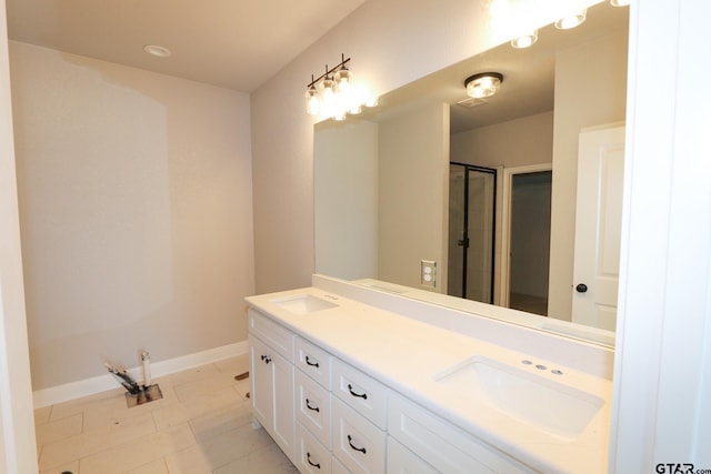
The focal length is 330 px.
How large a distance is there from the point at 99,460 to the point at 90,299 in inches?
47.1

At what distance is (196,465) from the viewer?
185 cm

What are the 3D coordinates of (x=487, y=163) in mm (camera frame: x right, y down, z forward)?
(595, -331, 1491)

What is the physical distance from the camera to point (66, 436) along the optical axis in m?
2.09

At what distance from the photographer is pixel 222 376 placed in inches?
113

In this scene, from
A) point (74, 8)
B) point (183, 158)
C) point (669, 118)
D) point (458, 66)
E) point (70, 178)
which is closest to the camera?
point (669, 118)

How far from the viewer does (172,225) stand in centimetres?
287

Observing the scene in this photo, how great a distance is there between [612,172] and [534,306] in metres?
0.56

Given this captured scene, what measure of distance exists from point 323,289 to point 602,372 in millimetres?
1653

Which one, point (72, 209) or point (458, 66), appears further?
point (72, 209)

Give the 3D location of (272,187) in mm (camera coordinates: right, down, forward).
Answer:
(-734, -443, 2926)

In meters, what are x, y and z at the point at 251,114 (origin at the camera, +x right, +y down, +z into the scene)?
(-1.01, -1.19, 3.20)

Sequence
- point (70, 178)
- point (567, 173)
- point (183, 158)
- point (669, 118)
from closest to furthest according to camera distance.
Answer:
point (669, 118), point (567, 173), point (70, 178), point (183, 158)

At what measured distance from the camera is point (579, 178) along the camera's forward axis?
1181 millimetres

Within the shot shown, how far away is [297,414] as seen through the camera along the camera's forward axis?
1.63 meters

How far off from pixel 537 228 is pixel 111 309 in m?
3.06

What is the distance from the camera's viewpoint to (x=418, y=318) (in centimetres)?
166

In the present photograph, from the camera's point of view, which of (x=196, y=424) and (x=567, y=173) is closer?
(x=567, y=173)

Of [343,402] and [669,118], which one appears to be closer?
[669,118]

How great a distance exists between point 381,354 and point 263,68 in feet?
8.03

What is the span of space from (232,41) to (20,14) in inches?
45.8

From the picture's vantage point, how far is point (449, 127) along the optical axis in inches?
63.6

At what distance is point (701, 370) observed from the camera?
0.41 meters
